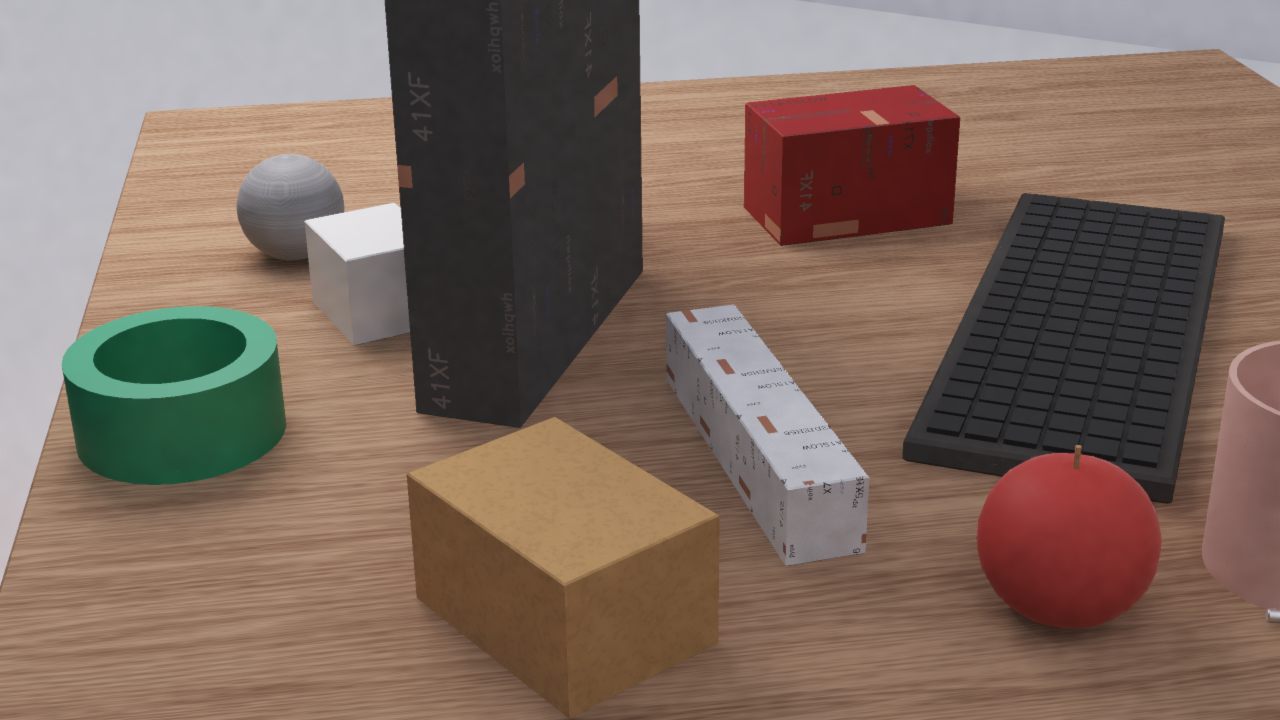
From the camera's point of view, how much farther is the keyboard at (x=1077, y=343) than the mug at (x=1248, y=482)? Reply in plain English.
I'd say 210 mm.
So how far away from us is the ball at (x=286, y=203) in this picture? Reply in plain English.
The depth is 1076 mm.
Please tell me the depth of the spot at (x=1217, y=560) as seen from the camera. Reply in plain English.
It's about 778 mm away.
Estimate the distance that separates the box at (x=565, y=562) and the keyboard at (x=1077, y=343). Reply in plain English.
Approximately 393 mm.
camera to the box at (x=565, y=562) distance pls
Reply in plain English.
Looks like 683 mm.
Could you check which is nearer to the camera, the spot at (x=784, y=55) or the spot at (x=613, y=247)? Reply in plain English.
Going with the spot at (x=613, y=247).
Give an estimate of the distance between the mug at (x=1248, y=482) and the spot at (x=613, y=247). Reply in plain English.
Looks like 410 mm.
